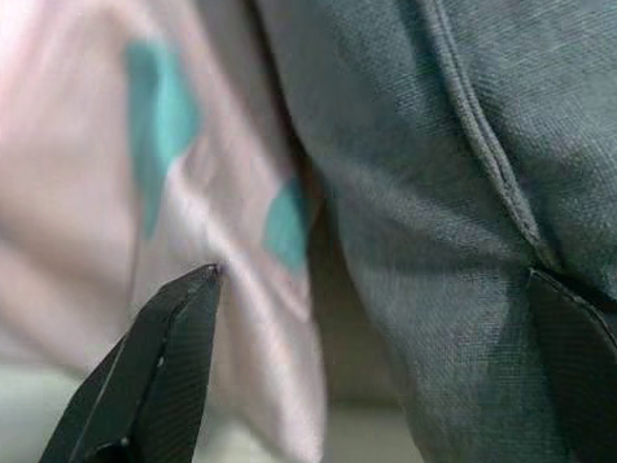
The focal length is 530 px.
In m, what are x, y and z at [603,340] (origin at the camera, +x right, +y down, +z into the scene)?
(0.046, 0.017, 0.081)

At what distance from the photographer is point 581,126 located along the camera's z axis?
0.09 meters

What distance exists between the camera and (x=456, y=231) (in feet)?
0.36

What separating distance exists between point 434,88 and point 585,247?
0.04 meters

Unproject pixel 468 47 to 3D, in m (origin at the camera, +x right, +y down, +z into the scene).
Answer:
(0.028, -0.032, 0.089)

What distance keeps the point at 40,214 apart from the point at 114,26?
0.175 ft

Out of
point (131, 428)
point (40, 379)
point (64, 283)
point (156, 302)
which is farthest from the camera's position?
point (40, 379)

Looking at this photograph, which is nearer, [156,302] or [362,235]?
[156,302]

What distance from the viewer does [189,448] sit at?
0.09 meters

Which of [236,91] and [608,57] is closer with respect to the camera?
[608,57]

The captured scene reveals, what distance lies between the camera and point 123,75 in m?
0.14

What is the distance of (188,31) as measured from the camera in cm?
13.6

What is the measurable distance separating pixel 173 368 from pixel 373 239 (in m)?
0.06

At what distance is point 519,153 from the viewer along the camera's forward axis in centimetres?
9.3

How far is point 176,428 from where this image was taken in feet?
0.28

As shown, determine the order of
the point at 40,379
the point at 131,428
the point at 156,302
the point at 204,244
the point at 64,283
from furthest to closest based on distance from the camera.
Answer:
1. the point at 40,379
2. the point at 64,283
3. the point at 204,244
4. the point at 156,302
5. the point at 131,428

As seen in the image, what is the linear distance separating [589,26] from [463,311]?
6.2 cm

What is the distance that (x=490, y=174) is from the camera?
0.10 metres

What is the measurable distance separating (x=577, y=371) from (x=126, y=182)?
115 millimetres

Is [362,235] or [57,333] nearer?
[362,235]

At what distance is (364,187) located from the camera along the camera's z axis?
0.12 m

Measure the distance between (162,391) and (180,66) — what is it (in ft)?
0.28

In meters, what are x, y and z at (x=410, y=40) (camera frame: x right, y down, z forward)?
(0.019, -0.035, 0.094)
